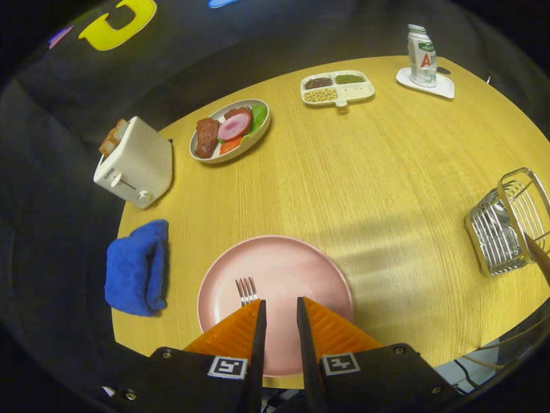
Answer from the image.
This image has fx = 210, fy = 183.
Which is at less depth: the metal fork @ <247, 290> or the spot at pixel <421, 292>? the spot at pixel <421, 292>
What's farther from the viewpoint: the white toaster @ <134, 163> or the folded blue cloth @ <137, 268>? the white toaster
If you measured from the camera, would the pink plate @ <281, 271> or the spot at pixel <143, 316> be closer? the pink plate @ <281, 271>
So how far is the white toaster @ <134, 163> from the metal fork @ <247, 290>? 33.7 centimeters
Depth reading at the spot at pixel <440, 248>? 18.3 centimeters
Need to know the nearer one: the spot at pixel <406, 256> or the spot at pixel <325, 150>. the spot at pixel <406, 256>
